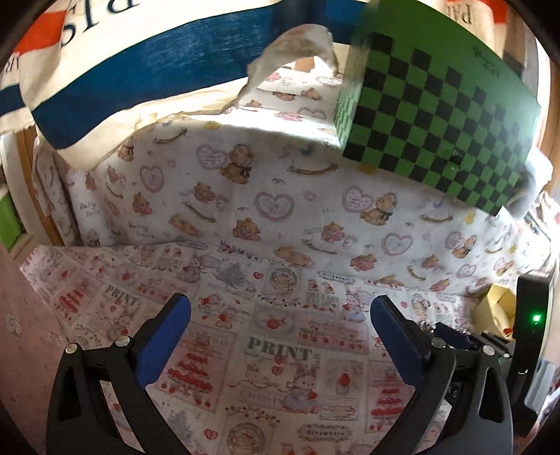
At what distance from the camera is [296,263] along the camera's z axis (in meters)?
0.241

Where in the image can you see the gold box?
[497, 305]

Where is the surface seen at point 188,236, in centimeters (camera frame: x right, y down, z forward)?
(-10.9, 0.3, 24.5)

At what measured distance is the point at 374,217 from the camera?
0.185 m

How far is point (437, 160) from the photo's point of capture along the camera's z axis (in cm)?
11.8

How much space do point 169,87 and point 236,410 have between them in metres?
0.257

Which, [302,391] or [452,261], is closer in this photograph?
[302,391]

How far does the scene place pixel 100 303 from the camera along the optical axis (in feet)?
0.550

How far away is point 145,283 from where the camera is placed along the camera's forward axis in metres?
0.199

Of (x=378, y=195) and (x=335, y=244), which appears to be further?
(x=335, y=244)

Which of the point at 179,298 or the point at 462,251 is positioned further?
the point at 462,251

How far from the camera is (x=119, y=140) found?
156mm

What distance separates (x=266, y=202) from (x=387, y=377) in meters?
0.205

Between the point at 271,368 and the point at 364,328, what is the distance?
10.2cm

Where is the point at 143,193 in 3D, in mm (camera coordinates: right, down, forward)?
(-153, -46, 207)

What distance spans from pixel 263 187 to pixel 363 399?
211 mm

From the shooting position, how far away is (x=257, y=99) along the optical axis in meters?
0.231

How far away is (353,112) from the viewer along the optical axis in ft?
0.381
